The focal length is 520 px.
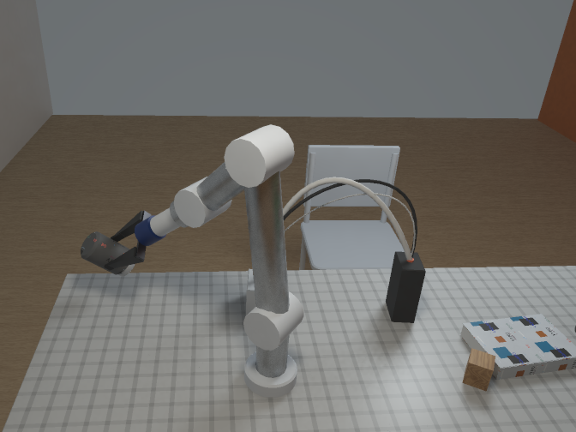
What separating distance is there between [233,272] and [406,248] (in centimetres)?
48.2

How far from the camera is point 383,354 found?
1208mm

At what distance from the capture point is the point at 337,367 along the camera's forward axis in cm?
116.0

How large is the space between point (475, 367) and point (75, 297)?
3.142 ft

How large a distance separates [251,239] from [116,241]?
488 millimetres

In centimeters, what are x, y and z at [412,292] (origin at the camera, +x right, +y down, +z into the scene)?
(29.6, 18.3, 126.7)

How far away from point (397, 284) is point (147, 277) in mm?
656

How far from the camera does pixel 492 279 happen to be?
151.2 cm

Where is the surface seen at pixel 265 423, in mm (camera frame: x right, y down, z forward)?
(-45, 402, 1013)

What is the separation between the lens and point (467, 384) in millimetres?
1145

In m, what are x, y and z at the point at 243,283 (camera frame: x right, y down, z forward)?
(-0.123, 0.183, 1.409)

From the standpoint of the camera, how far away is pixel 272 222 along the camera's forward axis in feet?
3.019

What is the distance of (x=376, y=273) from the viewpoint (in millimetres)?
1494

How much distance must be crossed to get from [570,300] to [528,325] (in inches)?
9.64

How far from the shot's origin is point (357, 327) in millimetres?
1285

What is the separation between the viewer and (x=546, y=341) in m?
1.238

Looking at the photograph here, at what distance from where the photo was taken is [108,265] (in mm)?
1212
